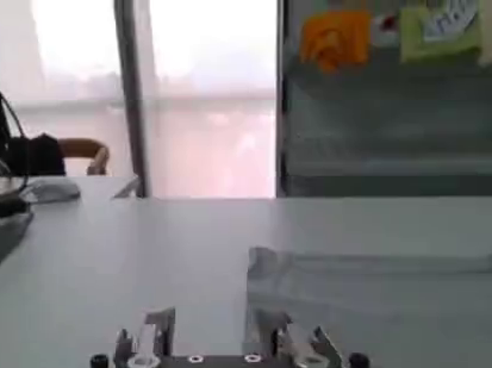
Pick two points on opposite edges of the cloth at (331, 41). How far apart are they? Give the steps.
True size: about 18.2 cm
Opposite edges: (301, 41), (369, 41)
Size in pixels = 369 - 301 = 68 px
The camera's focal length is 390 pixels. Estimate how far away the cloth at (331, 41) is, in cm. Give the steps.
Distance = focal length * true size / size in pixels = 390 * 18.2 / 68 = 104.4 cm
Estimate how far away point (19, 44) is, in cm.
192.5
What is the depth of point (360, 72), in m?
1.440
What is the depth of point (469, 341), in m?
0.338
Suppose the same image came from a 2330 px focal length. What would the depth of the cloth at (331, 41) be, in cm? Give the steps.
Distance = focal length * true size / size in pixels = 2330 * 18.2 / 68 = 623.6 cm
